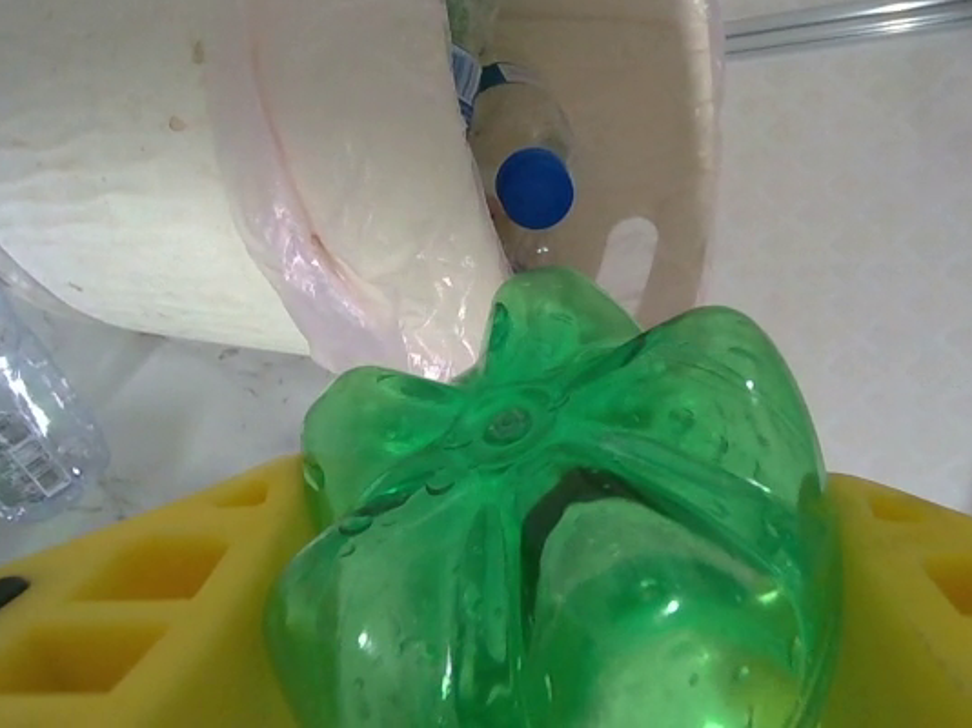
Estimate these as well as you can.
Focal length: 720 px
Prompt: With fake shallow focus locked on the nearest part of the scene, which of the green bottle at (579, 535) or the blue cap at (536, 186) would look crisper?
Response: the green bottle

Prompt: If the gripper traveled in a straight line from the camera to each object, which trip would be shorter, the blue cap at (536, 186) or the green bottle at (579, 535)?
Response: the green bottle

